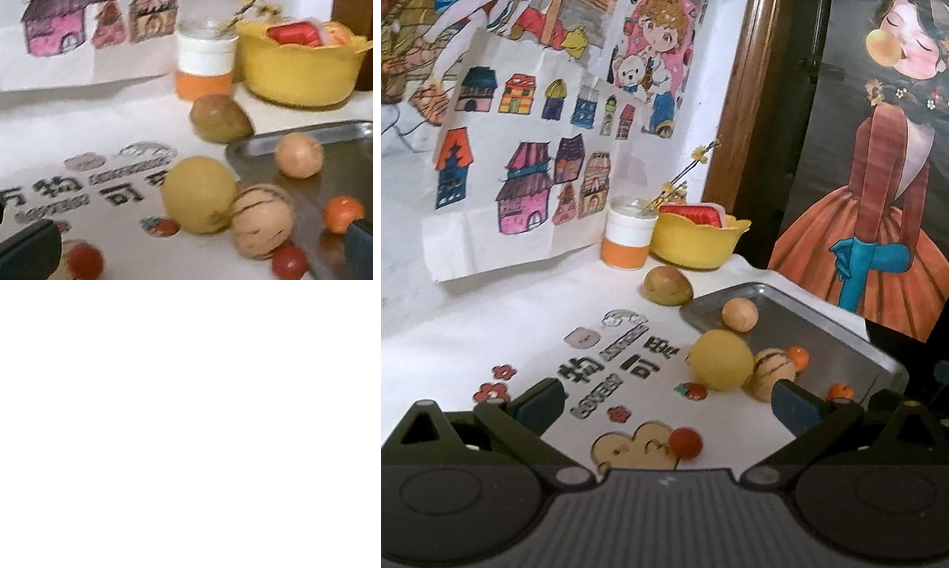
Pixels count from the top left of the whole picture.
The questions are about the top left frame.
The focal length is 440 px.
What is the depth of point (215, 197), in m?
0.31
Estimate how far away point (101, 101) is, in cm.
56.7
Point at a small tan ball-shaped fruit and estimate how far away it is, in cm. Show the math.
Location: (299, 157)
Edge pixels: (274, 156), (323, 156)
Size in the image = 323 − 274 = 49 px
True size ≈ 4.8 cm
Depth = focal length × true size ÷ size in the image = 440 × 4.8 ÷ 49 = 43.1 cm
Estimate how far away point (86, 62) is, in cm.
52.8
